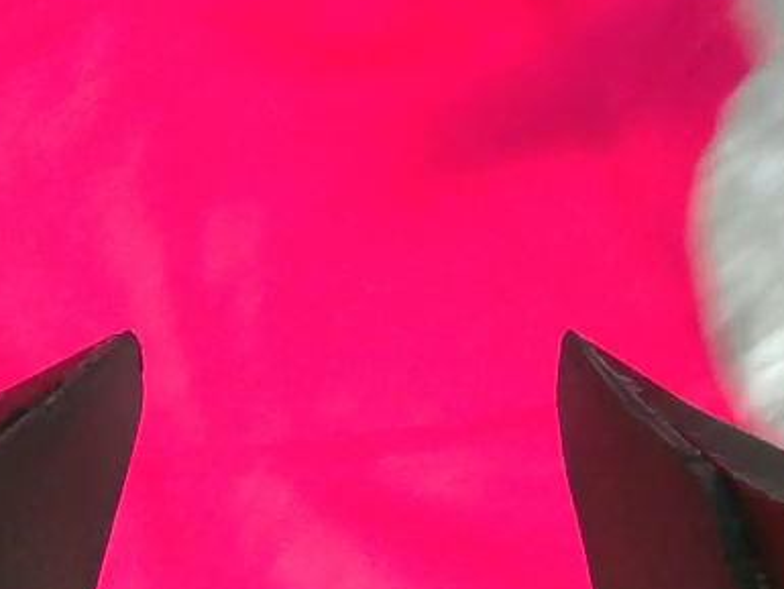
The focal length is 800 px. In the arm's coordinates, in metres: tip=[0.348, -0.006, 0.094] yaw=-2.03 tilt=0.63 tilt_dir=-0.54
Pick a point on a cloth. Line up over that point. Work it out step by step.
Cloth: at (314, 78)
Where the gripper would land: (343, 252)
Error right in the picture ≈ -0.007 m
Error up in the picture ≈ 0.049 m
Picture right, in the arm's axes = (cos(yaw), sin(yaw)) = (cos(-2.03), sin(-2.03)) = (-0.443, -0.896)
Picture up, in the arm's axes = (-sin(yaw), cos(yaw)) = (0.896, -0.443)
Move = error right * picture right + error up * picture up = -0.007 * (-0.443, -0.896) + 0.049 * (0.896, -0.443) = (0.047, -0.015) m
New position = tip + move = (0.348, -0.006) + (0.047, -0.015) = (0.395, -0.021) m
Distance to move = sqrt(0.047^2 + (-0.015)^2) = 0.049 m
Lined up already (within 0.02 m)? 0.049 >= 0.02, so no
